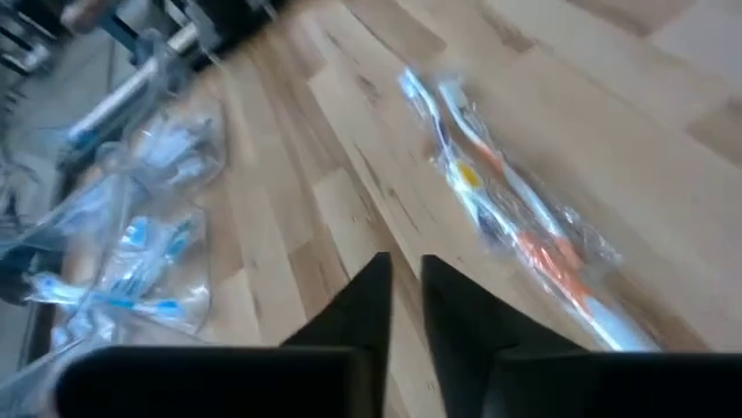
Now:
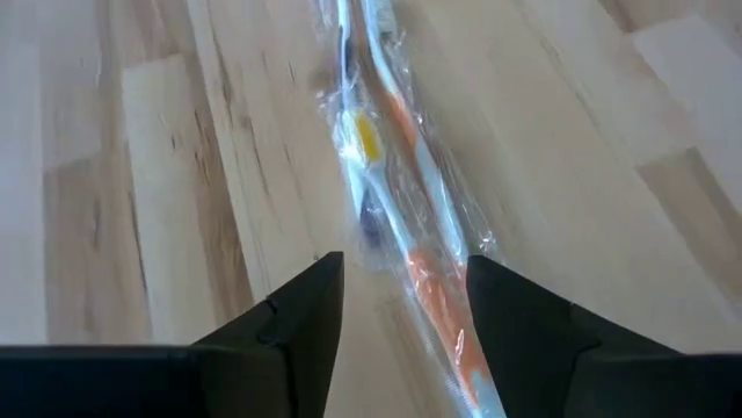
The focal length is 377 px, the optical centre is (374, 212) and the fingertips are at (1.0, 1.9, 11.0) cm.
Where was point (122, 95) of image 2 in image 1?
[316, 200]
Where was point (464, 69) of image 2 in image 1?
[523, 111]
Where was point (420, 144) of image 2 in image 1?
[505, 168]
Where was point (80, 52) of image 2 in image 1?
[286, 182]
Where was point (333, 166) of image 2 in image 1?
[453, 199]
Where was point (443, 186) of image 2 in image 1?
[529, 189]
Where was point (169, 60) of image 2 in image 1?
[337, 172]
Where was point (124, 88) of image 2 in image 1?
[316, 196]
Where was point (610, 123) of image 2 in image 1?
[650, 106]
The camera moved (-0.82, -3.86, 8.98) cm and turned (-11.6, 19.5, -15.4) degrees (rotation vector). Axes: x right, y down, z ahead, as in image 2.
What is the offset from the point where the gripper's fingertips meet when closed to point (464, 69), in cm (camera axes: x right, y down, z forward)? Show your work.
In image 1: (523, 111)
Lens distortion: small
With the camera's turn undone = (523, 111) rotated by (11.6, -19.5, 15.4) degrees = (424, 63)
Parallax in x = 424 − 464 = -40 px
Pixels from centre = 424 − 374 = 50 px
Depth = (focal length × move right − pixels from centre × move ahead) ÷ parallax = (377 × (-0.82) − 50 × 8.98) ÷ (-40) = (-309.14 − 449) ÷ (-40) = -758.14 ÷ (-40) = 19.0 cm
Right of the camera = (x − centre x) × depth ÷ focal length = (464 − 374) × 19.0 ÷ 377 = 4.5 cm
Down from the camera = (y − centre y) × depth ÷ focal length = (69 − 212) × 19.0 ÷ 377 = -7.2 cm
Offset = (right, down, depth) − fingertips = (4.5, -7.2, 19.0) − (1.0, 1.9, 11.0) = (3.5, -9.1, 8.0) cm
Between the fingers? no
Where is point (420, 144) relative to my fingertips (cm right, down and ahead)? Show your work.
In image 1: (505, 168)
Lens distortion: small
With the camera's turn undone = (505, 168) rotated by (11.6, -19.5, 15.4) degrees = (392, 112)
Parallax in y = 112 − 144 = -32 px
Pixels from centre = 112 − 212 = -100 px
Depth = (focal length × move down − pixels from centre × move ahead) ÷ parallax = (377 × (-3.86) − (-100) × 8.98) ÷ (-32) = (-1455.22 − (-898)) ÷ (-32) = -557.22 ÷ (-32) = 17.4 cm
Right of the camera = (x − centre x) × depth ÷ focal length = (420 − 374) × 17.4 ÷ 377 = 2.1 cm
Down from the camera = (y − centre y) × depth ÷ focal length = (144 − 212) × 17.4 ÷ 377 = -3.1 cm
Offset = (right, down, depth) − fingertips = (2.1, -3.1, 17.4) − (1.0, 1.9, 11.0) = (1.1, -5.0, 6.4) cm
Between the fingers? no
